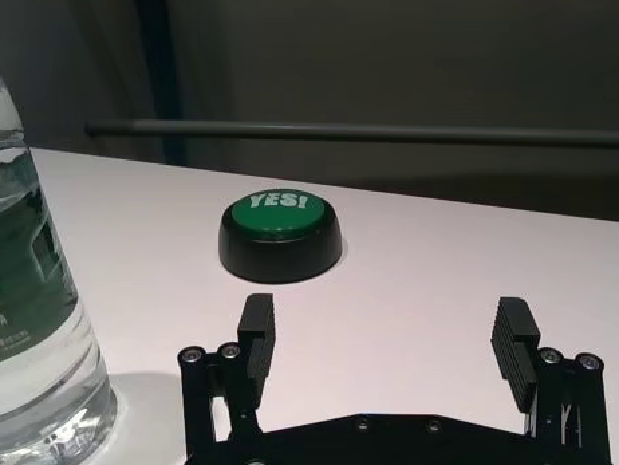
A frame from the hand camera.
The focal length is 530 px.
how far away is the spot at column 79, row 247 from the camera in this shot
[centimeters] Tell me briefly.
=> Close to 41.4 cm.
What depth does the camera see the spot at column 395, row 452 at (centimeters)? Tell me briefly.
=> 10.5 cm from the camera.
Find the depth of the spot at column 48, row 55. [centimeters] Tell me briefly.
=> Estimated at 72.5 cm.
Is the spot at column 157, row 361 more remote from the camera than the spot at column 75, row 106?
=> no
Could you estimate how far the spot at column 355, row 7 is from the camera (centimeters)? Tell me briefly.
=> The spot at column 355, row 7 sits about 86.0 cm away.
